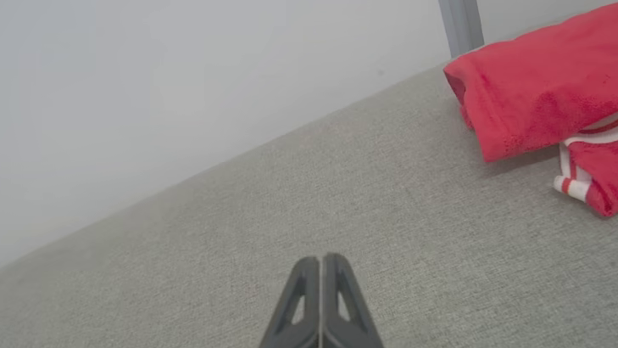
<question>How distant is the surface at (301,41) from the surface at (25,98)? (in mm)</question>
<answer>397 mm</answer>
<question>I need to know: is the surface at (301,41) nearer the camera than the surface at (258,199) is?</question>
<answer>No</answer>
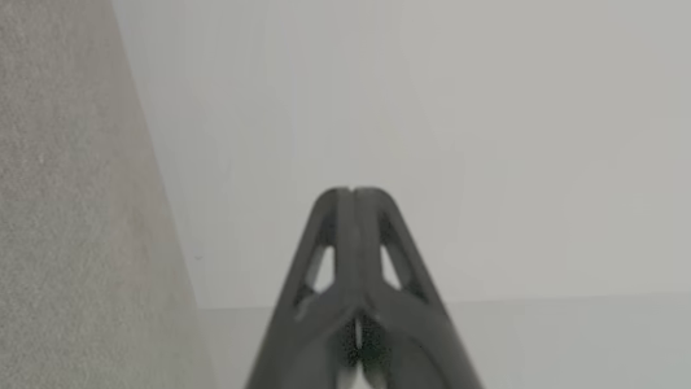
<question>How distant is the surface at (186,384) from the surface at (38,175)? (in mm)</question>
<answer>323 mm</answer>
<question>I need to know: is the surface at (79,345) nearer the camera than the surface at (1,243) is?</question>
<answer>No</answer>
